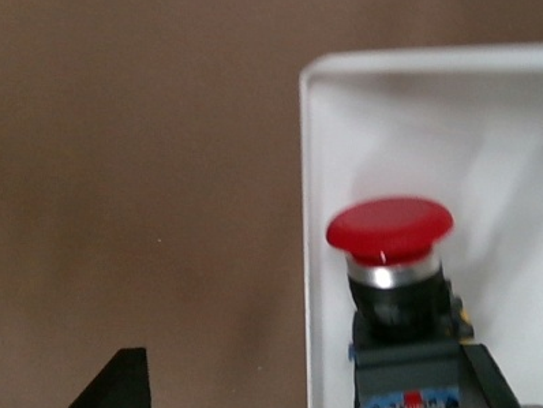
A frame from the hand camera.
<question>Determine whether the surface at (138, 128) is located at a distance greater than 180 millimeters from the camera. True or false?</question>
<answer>True</answer>
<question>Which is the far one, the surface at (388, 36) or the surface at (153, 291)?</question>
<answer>surface at (153, 291)</answer>
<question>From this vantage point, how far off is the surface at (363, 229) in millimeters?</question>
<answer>157</answer>
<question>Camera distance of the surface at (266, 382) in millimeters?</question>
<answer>379</answer>
